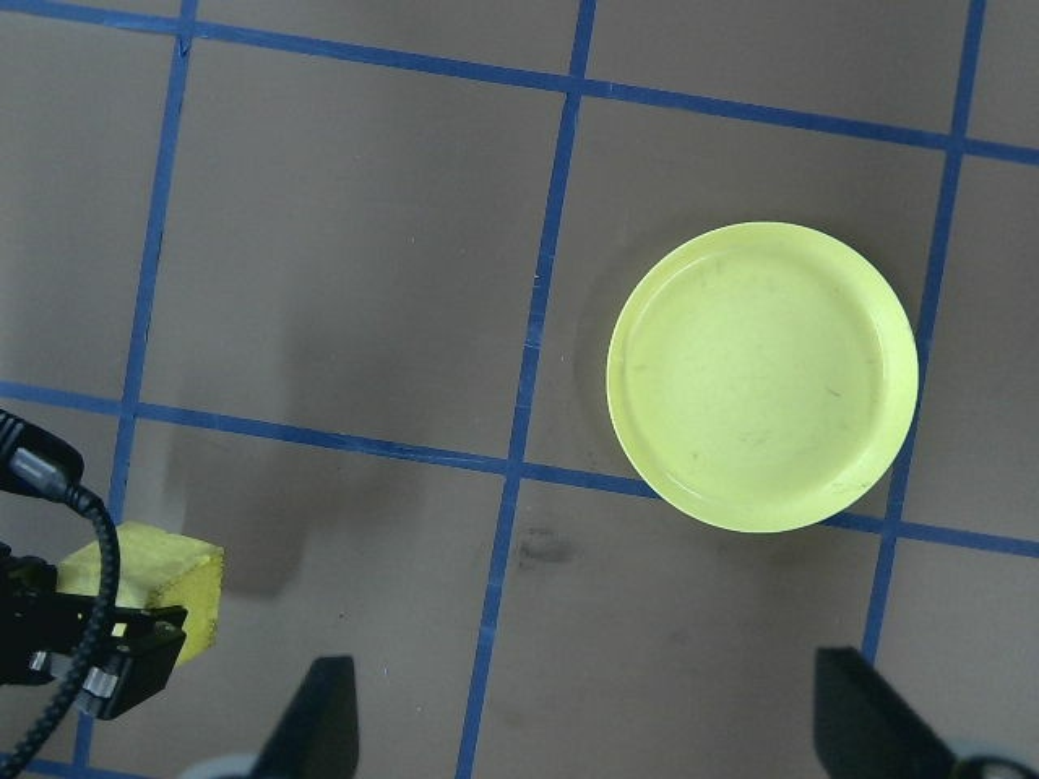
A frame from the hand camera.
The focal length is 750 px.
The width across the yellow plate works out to 18.5 centimeters.
